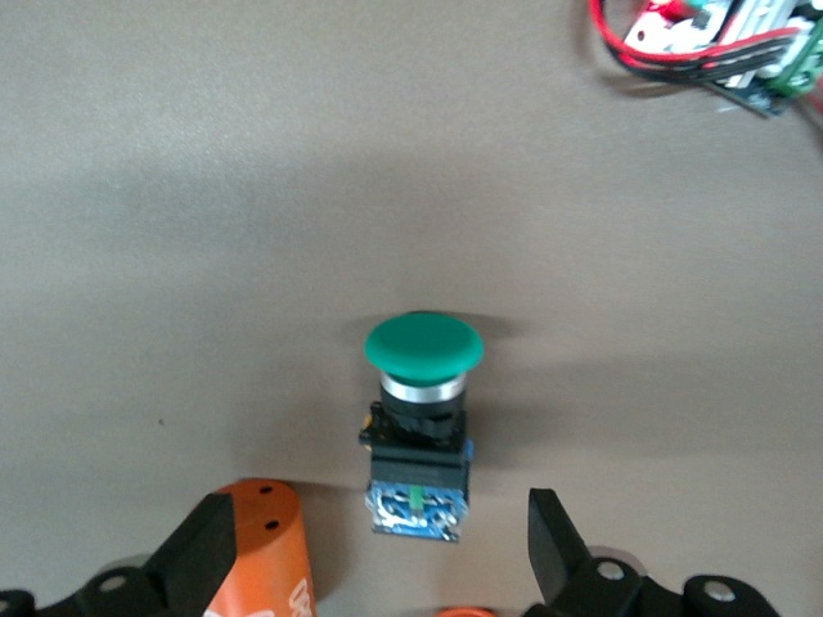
Q1. to point at the green button at (x=423, y=411) how must the gripper move in left right and up down
(in cm)
A1. 1.3 cm to the right; 3.0 cm up

Q2. Is the small circuit board at (x=720, y=39) sitting left or right of the fingertips?
A2. right

Q3. Homework: in the wrist camera image, how far above or below the gripper axis is the small circuit board at (x=720, y=39)? (in cm)
A3. 13.8 cm up

